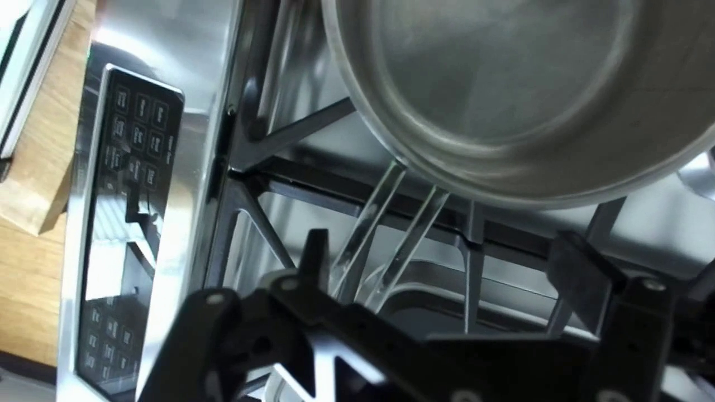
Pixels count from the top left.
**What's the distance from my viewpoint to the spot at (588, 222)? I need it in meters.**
Roughly 0.301 meters

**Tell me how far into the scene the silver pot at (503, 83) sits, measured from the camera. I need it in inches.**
Roughly 9.9 inches

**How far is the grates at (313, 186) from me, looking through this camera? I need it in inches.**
Roughly 11.7 inches

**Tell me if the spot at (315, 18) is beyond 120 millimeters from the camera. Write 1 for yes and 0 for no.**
1

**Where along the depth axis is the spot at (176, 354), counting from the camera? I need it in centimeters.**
Roughly 8.8 centimeters

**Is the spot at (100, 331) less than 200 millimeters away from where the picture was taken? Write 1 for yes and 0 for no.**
0

